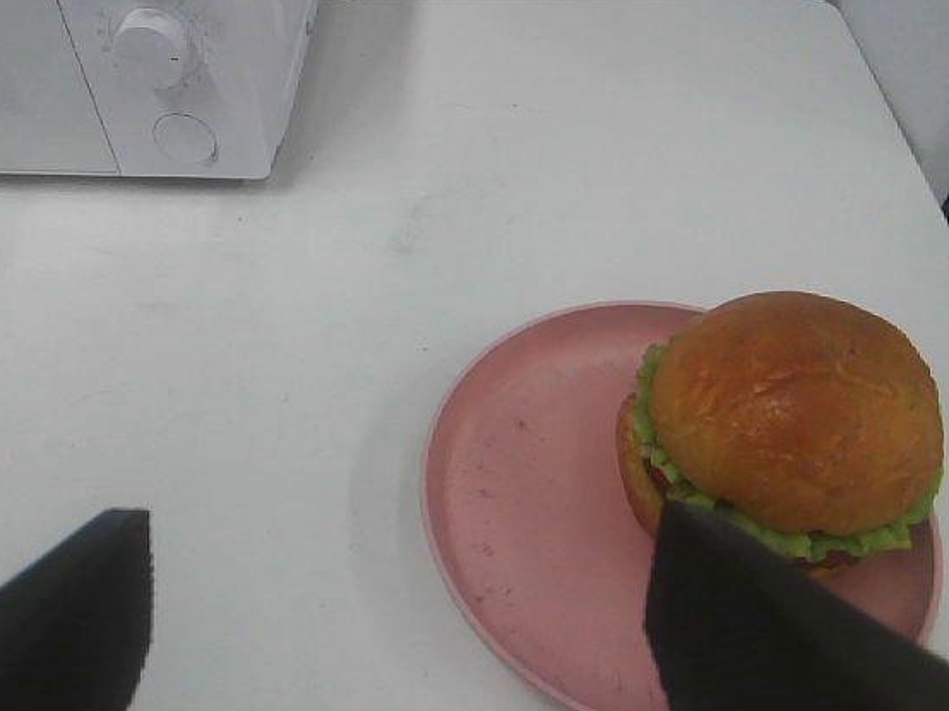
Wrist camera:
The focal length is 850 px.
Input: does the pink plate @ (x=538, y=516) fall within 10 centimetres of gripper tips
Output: Nope
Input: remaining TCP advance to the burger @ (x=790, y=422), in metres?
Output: 0.161 metres
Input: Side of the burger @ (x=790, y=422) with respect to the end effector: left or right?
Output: Right
